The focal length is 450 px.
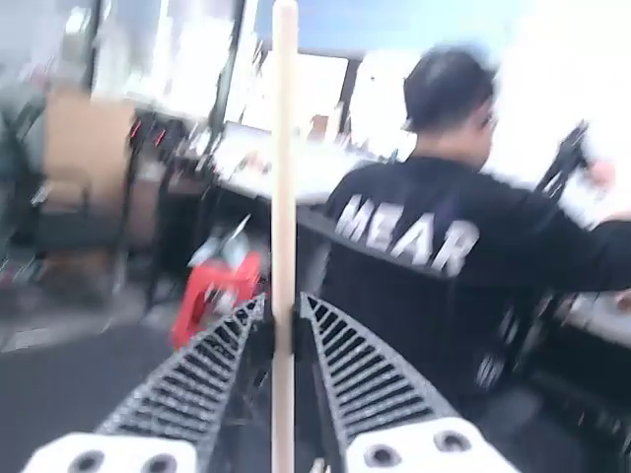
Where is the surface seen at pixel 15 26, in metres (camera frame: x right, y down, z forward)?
(-1.148, -0.794, 1.737)

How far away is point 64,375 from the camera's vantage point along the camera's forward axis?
0.53 m

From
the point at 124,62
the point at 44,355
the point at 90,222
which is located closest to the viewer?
the point at 44,355

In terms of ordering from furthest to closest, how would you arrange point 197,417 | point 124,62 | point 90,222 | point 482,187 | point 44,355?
point 124,62
point 90,222
point 482,187
point 44,355
point 197,417

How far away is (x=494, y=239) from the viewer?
2.273ft

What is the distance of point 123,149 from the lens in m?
1.63

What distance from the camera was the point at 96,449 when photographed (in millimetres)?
73

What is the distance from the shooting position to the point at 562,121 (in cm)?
151.9

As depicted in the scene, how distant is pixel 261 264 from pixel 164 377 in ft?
4.38

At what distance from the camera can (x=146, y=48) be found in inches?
81.01

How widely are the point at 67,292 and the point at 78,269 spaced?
172 mm

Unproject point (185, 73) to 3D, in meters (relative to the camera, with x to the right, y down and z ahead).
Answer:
(-0.588, -0.743, 2.132)

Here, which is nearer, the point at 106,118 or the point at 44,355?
the point at 44,355

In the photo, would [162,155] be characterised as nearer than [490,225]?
No

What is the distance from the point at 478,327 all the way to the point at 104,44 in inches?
76.63

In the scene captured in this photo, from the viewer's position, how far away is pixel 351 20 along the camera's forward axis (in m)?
2.02

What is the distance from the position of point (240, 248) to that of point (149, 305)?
39.0 cm

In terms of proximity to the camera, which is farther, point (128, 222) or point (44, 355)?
point (128, 222)

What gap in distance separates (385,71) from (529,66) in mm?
583

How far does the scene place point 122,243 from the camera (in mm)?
1466

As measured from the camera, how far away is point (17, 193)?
1.42 m

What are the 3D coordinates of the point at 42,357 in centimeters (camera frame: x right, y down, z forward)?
(-32.8, 15.7, 55.3)

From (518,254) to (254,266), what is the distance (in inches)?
34.13
